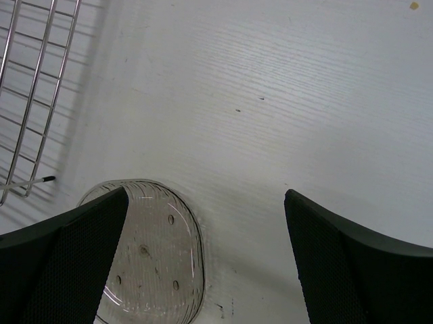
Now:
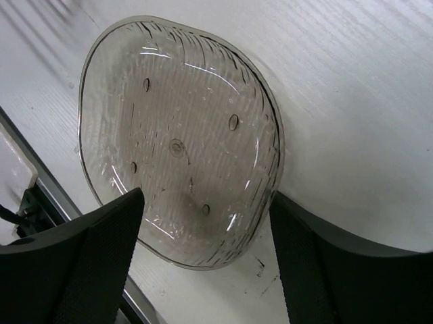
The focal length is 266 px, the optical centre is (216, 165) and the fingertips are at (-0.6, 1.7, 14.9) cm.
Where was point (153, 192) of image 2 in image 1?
[137, 291]
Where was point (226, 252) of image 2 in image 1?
[196, 306]
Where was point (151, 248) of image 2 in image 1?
out of view
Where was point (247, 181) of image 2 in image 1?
[191, 252]
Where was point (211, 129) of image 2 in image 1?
[160, 228]
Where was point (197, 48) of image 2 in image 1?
[137, 188]
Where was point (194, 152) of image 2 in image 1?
[155, 248]
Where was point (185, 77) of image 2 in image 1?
[136, 206]
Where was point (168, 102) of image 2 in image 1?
[130, 224]
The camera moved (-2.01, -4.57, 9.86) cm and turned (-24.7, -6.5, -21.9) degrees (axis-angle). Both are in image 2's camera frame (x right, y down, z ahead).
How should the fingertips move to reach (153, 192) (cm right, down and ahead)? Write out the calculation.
Same point in image 1: (137, 291)
Lens distortion: small
Without the rotation = (137, 291) rotated by (24.7, 6.5, 21.9) degrees = (157, 141)
Shift in y = 141 - 192 = -51 px
Pixels from centre = 141 - 165 = -24 px
Depth = (focal length × move down - pixels from centre × move ahead) / shift = (266 × (-4.57) - (-24) × 9.86) / (-51) = (-1215.62 - (-236.64)) / (-51) = -978.98 / (-51) = 19.2 cm
Right of the camera = (x - centre x) × depth / focal length = (153 - 216) × 19.2 / 266 = -4.5 cm
Down from the camera = (y - centre y) × depth / focal length = (192 - 165) × 19.2 / 266 = 1.9 cm
From the fingertips = (right, down, depth) - fingertips = (-4.5, 1.9, 19.2) - (-0.6, 1.7, 14.9) = (-3.9, 0.2, 4.3) cm
Would the fingertips close on that exact spot? no
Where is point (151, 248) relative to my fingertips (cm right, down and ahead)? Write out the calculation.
Same point in image 1: out of view, so can't triangulate
Depth by eye ≈ 20.2 cm
Right of the camera = (x - centre x) × depth / focal length = (151 - 216) × 20.2 / 266 = -4.9 cm
Down from the camera = (y - centre y) × depth / focal length = (248 - 165) × 20.2 / 266 = 6.3 cm
From the fingertips = (right, down, depth) - fingertips = (-4.9, 6.3, 20.2) - (-0.6, 1.7, 14.9) = (-4.3, 4.6, 5.3) cm
Would the fingertips close on that exact spot? no
